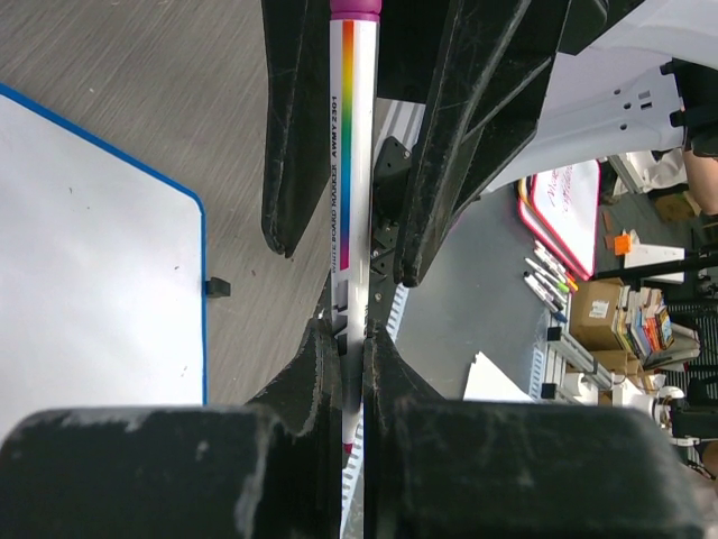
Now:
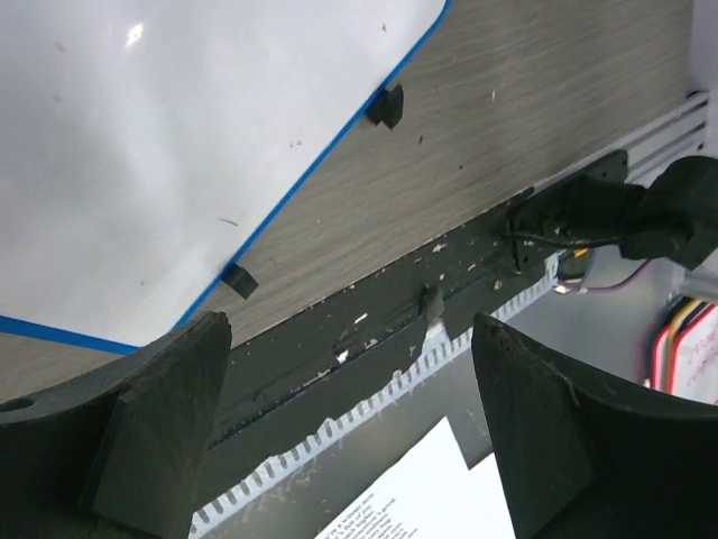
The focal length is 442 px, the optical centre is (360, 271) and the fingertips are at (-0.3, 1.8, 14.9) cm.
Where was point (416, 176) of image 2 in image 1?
[270, 294]
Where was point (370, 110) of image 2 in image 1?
[209, 295]
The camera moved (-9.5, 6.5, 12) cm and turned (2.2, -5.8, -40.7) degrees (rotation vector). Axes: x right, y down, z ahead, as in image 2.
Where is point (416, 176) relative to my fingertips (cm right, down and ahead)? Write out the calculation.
Same point in image 1: (270, 294)
Lens distortion: small
Corrected for the turn = (270, 294) rotated by (-2.2, 5.8, 40.7) degrees = (313, 261)
Shift in x = 313 - 416 = -103 px
Pixels from centre = 313 - 360 = -47 px
Depth = (focal length × move right - pixels from centre × move ahead) / shift = (442 × (-9.5) - (-47) × 12) / (-103) = (-4199 - (-564)) / (-103) = -3635 / (-103) = 35.3 cm
Right of the camera = (x - centre x) × depth / focal length = (416 - 360) × 35.3 / 442 = 4.5 cm
Down from the camera = (y - centre y) × depth / focal length = (176 - 271) × 35.3 / 442 = -7.6 cm
Offset = (right, down, depth) - fingertips = (4.5, -7.6, 35.3) - (-0.3, 1.8, 14.9) = (4.8, -9.4, 20.4) cm
Is that point where the fingertips would close? no
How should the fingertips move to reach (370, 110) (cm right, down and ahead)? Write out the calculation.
Same point in image 1: (209, 295)
Lens distortion: small
Corrected for the turn = (209, 295) rotated by (-2.2, 5.8, 40.7) degrees = (269, 223)
Shift in y = 223 - 110 = 113 px
Pixels from centre = 223 - 271 = -48 px
Depth = (focal length × move down - pixels from centre × move ahead) / shift = (442 × 6.5 - (-48) × 12) / 113 = (2873 - (-576)) / 113 = 3449 / 113 = 30.5 cm
Right of the camera = (x - centre x) × depth / focal length = (370 - 360) × 30.5 / 442 = 0.7 cm
Down from the camera = (y - centre y) × depth / focal length = (110 - 271) × 30.5 / 442 = -11.1 cm
Offset = (right, down, depth) - fingertips = (0.7, -11.1, 30.5) - (-0.3, 1.8, 14.9) = (1.0, -12.9, 15.6) cm
Is that point where the fingertips would close? no
